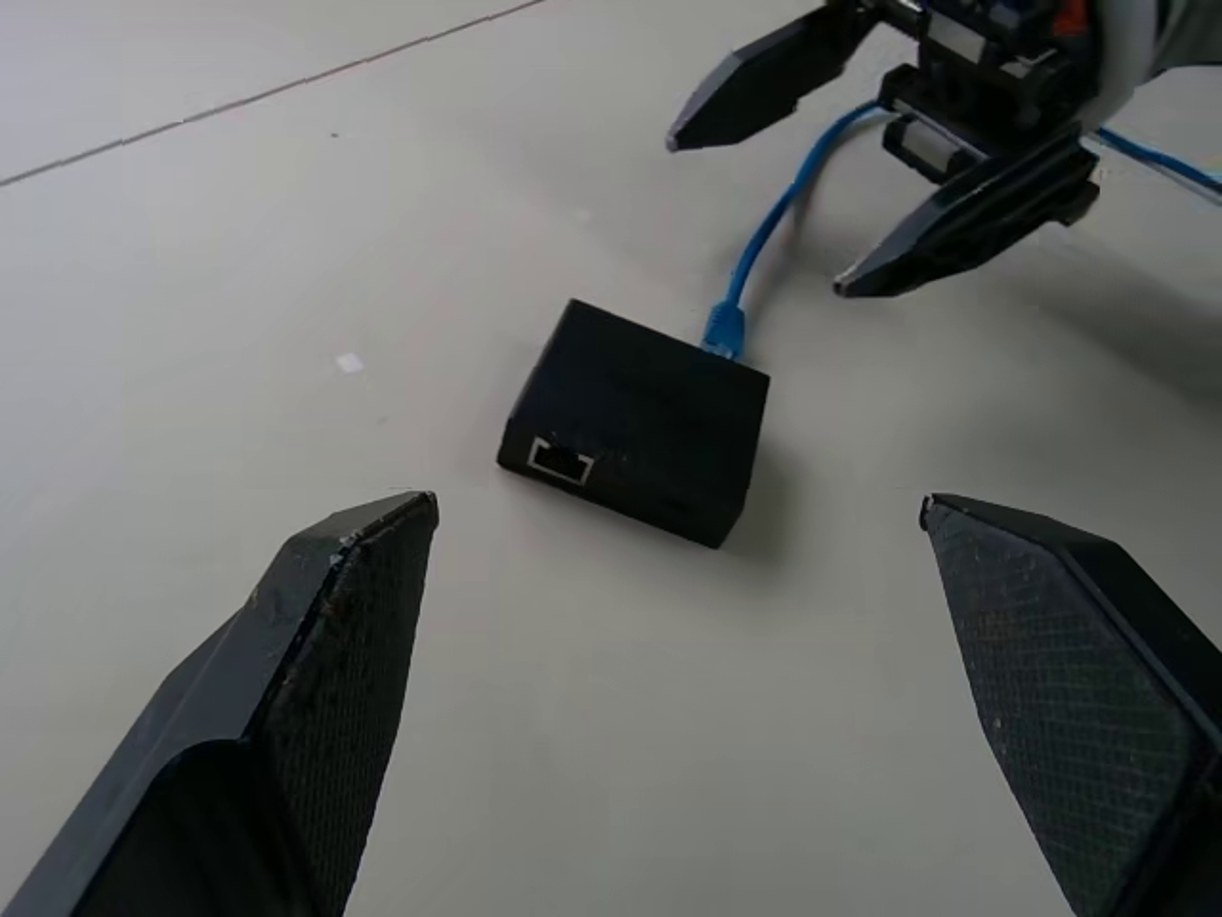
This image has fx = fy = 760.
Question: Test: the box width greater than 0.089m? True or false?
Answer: False.

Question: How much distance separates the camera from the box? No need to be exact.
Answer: 0.18m.

